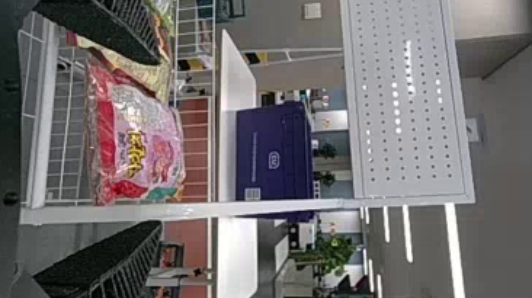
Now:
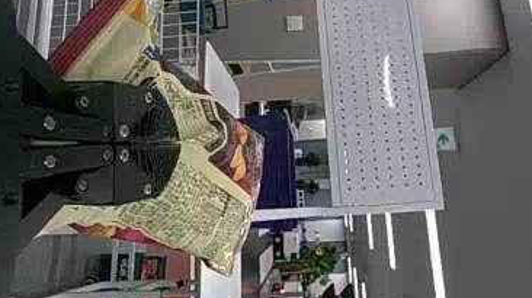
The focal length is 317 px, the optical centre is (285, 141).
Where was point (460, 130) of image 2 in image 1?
[483, 122]
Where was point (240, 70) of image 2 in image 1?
[257, 59]
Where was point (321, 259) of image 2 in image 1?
[337, 250]
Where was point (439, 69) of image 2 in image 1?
[462, 57]
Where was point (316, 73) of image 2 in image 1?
[334, 62]
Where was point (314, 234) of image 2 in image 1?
[330, 226]
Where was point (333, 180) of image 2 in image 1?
[356, 172]
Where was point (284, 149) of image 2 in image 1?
[301, 139]
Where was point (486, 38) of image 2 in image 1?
[515, 23]
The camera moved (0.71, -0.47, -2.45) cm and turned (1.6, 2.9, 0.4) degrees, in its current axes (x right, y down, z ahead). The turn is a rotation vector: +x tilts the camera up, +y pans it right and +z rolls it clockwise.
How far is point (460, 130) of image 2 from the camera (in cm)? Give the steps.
Match in image 1: (483, 122)
Lens distortion: small
Corrected for the turn = (483, 122) rotated by (-1.6, -2.9, -0.4) degrees = (461, 130)
Parallax in x = 461 - 460 = 1 px, too small to triangulate
Estimated depth: about 301.5 cm
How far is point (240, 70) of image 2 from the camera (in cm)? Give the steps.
Match in image 1: (257, 59)
Lens distortion: small
Corrected for the turn = (257, 59) rotated by (-1.6, -2.9, -0.4) degrees = (240, 68)
Parallax in y = 68 - 70 = -2 px, too small to triangulate
Estimated depth: about 240.9 cm
